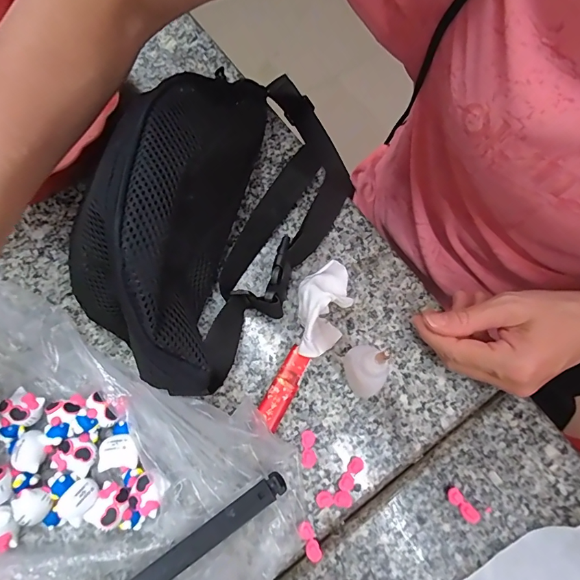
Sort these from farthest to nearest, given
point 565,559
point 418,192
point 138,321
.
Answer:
1. point 418,192
2. point 565,559
3. point 138,321

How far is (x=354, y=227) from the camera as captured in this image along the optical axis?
0.346 metres

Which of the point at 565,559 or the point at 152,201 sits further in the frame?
the point at 565,559

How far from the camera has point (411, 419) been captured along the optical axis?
0.965ft

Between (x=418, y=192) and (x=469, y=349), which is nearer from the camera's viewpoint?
(x=469, y=349)

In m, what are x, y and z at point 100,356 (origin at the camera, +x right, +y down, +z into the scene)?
(-0.148, 0.052, 0.306)

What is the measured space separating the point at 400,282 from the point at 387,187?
14.3cm

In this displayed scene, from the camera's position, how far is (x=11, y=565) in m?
0.247

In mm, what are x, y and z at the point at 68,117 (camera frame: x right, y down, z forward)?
(-138, -107, 244)

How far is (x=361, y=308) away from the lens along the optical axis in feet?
1.057

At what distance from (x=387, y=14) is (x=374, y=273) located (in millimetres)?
183

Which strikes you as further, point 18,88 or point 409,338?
point 409,338

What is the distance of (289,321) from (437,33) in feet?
0.736

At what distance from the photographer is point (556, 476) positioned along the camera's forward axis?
278 millimetres

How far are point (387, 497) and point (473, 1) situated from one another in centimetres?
31.0

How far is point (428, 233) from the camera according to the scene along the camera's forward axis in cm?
38.2

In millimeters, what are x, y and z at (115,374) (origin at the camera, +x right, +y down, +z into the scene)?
(-125, 61, 281)

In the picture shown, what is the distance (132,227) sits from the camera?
0.715 ft

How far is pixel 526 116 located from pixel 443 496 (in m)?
0.245

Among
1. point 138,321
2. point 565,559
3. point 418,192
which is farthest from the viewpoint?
point 418,192

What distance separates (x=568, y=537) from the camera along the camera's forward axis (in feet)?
0.852

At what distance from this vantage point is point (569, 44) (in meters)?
0.183

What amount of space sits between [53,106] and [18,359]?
0.624 ft
